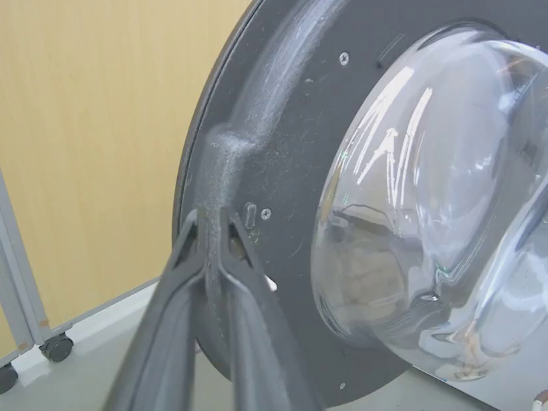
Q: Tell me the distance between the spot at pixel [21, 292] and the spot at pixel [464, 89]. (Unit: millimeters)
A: 770 millimeters
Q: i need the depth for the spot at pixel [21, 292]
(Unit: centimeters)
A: 59.0 centimeters
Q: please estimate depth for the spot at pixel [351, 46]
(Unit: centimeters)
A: 21.2 centimeters
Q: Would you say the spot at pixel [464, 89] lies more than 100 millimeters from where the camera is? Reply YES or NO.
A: YES
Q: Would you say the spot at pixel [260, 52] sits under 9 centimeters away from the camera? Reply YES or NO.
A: NO
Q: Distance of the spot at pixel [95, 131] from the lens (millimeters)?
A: 624 millimeters
